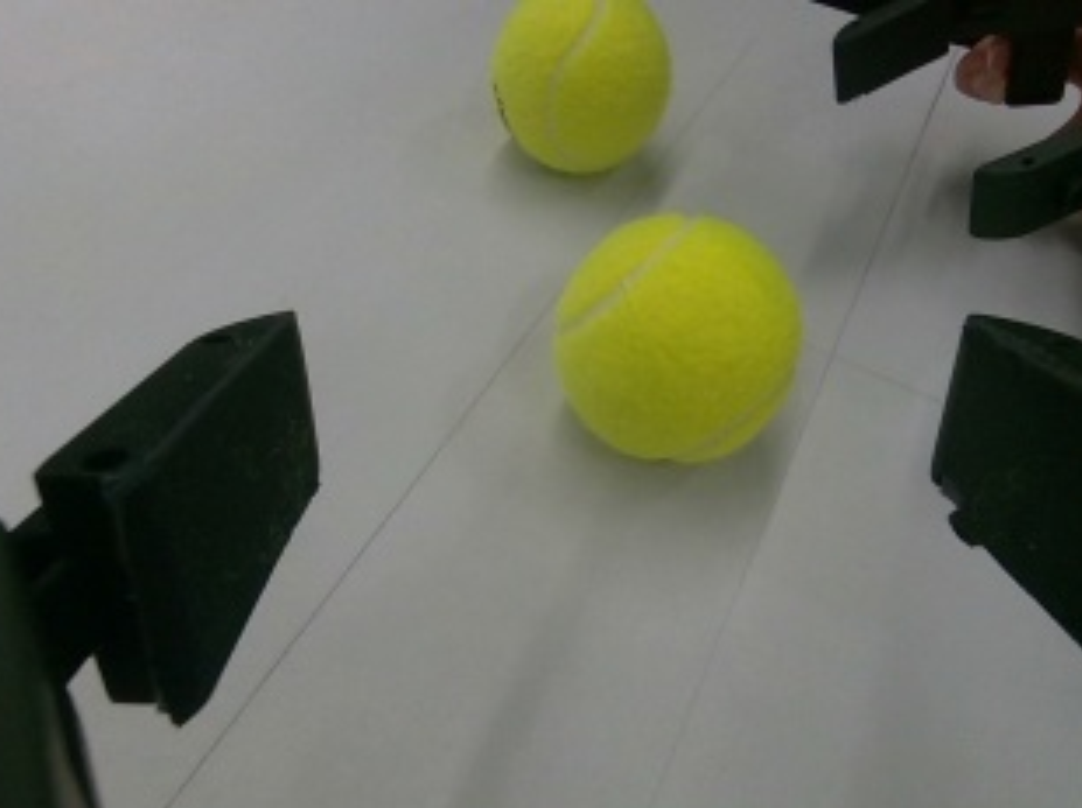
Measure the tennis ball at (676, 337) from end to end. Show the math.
Real size ≈ 6.1 cm
Opposite edges: (559, 327), (800, 349)
Size in pixels = √((800 − 559)² + (349 − 327)²) = 242 px
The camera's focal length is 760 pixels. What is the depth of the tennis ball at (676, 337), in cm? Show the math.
Distance = focal length × real size / size in pixels = 760 × 6.1 / 242 = 19.2 cm
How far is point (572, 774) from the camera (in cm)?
17.0
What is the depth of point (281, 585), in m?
0.189
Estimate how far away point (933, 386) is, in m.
0.255
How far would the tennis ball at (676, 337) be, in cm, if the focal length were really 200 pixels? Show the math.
Distance = focal length × real size / size in pixels = 200 × 6.1 / 242 = 5.0 cm
